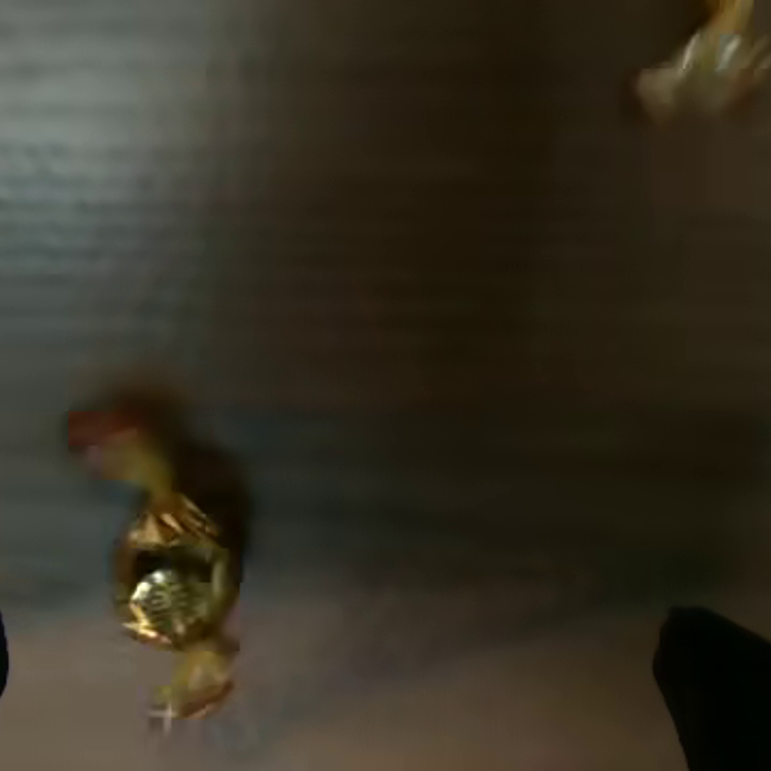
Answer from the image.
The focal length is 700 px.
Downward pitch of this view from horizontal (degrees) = 71
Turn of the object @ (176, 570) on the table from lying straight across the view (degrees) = 83
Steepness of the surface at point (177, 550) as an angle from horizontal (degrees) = 21
